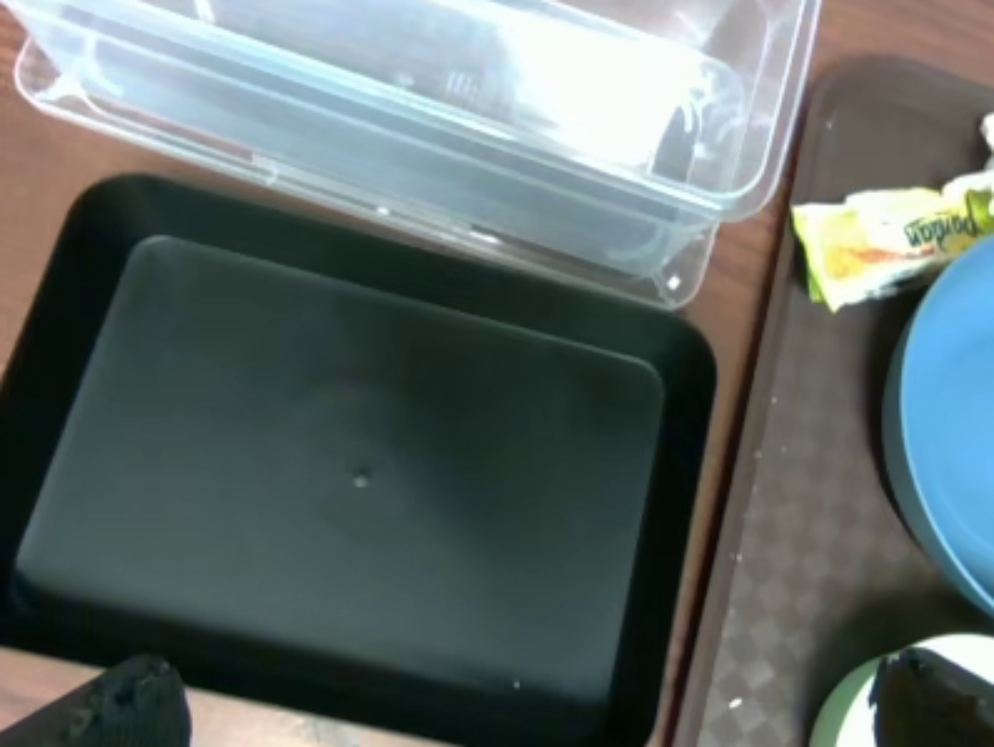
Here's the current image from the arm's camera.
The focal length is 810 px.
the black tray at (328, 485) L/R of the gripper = left
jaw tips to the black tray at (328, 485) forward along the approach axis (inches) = 9
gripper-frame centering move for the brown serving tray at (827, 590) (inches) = 5 to the right, 6 down
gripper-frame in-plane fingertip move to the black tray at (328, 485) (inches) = 3 to the left, 4 down
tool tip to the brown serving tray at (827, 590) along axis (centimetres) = 22
